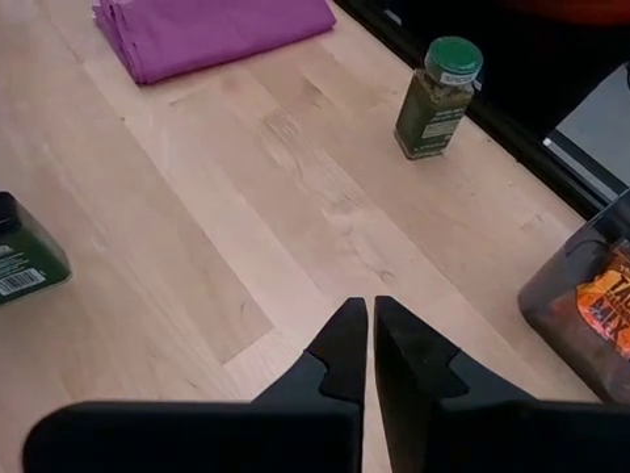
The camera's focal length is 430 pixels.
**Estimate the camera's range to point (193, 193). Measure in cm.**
About 37.9 cm

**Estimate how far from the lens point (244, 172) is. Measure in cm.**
About 39.5 cm

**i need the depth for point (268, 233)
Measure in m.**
About 0.366 m

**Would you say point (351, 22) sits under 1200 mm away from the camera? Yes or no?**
Yes

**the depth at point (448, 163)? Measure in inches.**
About 16.5 in

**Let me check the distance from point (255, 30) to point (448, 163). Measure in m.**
About 0.259 m

